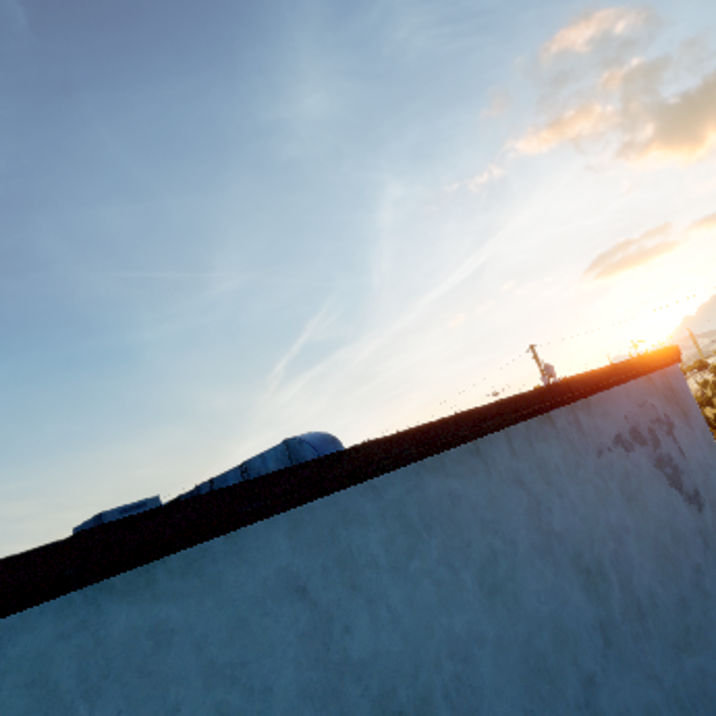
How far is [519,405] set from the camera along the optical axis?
6.46 meters

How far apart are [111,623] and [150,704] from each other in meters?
0.45

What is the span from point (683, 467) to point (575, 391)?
220 cm

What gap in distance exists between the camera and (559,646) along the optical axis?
18.9 ft

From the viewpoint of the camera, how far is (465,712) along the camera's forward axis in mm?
4992

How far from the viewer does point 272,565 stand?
4.50 metres

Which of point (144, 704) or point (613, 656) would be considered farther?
point (613, 656)

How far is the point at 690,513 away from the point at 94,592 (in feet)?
21.8

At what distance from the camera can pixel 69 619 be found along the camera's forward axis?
3.75 meters

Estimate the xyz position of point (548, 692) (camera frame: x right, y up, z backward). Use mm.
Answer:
(1542, -2590, -5521)

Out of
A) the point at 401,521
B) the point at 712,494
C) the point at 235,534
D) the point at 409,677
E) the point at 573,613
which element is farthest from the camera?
the point at 712,494

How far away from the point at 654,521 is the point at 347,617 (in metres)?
4.23

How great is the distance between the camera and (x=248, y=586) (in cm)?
436

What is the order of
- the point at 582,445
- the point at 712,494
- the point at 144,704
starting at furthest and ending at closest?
the point at 712,494
the point at 582,445
the point at 144,704

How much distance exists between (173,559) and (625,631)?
4.39 meters

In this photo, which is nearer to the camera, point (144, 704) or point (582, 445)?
point (144, 704)

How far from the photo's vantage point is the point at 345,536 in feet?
16.0

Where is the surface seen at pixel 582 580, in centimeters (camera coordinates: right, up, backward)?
(208, -200, -623)

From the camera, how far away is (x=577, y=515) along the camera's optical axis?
6.53 m

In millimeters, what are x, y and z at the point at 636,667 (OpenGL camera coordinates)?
(2565, -2774, -6261)

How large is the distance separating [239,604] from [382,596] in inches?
42.8

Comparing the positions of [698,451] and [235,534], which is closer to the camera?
[235,534]

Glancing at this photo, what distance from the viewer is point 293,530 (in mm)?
4662
